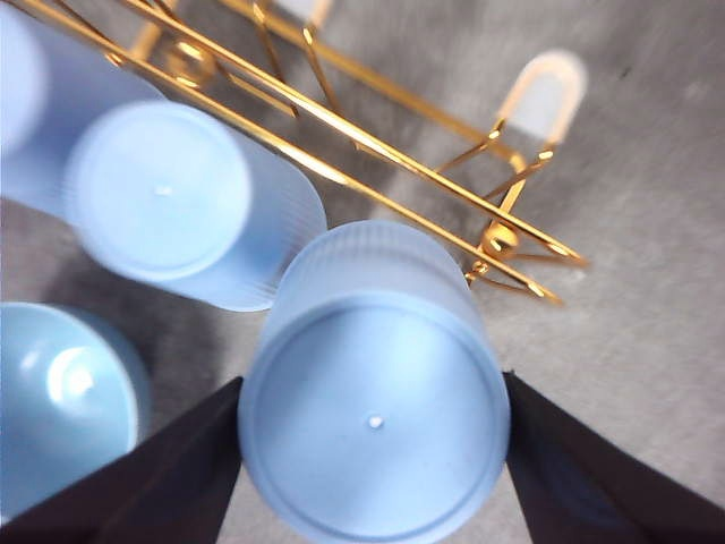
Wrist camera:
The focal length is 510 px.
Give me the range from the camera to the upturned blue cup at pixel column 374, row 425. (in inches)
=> 4.1
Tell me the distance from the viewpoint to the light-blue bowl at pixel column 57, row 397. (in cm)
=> 30.8
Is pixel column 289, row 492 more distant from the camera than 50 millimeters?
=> Yes
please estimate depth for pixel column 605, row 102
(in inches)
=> 11.3
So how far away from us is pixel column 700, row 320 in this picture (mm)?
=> 292
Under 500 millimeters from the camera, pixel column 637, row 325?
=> Yes
